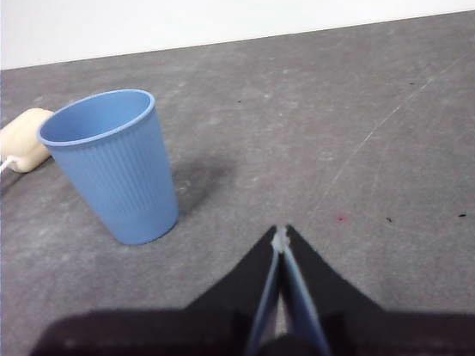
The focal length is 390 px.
Tell me how long the cup @ [104, 139] is, end to end.
[a] 24.9 centimetres
[b] 5.8 centimetres
[c] 12.0 centimetres
[d] 2.8 centimetres
-> c
